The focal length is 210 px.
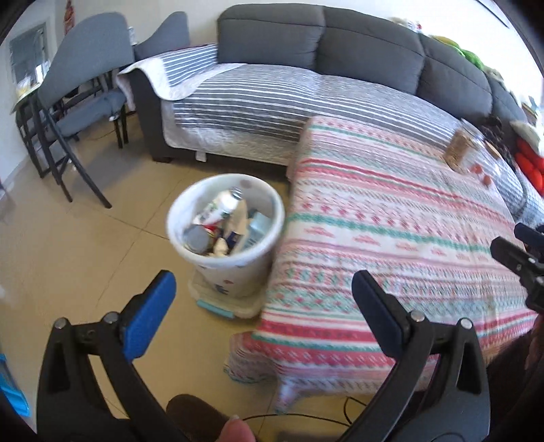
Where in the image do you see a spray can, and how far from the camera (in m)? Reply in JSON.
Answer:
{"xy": [221, 207], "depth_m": 0.346}

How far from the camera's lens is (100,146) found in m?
1.149

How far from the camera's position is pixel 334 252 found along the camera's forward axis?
0.835 ft

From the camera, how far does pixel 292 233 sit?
0.282 meters

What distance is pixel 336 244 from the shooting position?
0.263 meters

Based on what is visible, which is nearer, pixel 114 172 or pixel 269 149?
pixel 269 149

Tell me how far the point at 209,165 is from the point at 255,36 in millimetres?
735

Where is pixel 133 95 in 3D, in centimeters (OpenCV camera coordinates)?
(-56.2, -51.0, 66.3)

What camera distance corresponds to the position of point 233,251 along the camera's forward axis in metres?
0.338

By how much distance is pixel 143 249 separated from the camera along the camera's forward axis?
0.614 metres

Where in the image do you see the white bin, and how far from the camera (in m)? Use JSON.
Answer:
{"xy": [226, 224], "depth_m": 0.360}

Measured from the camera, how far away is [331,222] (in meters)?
0.288

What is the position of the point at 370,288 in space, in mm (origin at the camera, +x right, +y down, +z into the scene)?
(50, 35, 84)

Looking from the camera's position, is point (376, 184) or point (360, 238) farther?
point (376, 184)

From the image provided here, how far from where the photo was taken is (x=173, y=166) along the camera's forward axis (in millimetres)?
911

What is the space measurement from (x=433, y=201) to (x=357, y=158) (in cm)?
19.2

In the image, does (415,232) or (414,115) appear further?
(414,115)

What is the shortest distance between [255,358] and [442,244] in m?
0.337

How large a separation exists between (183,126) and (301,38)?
736 millimetres
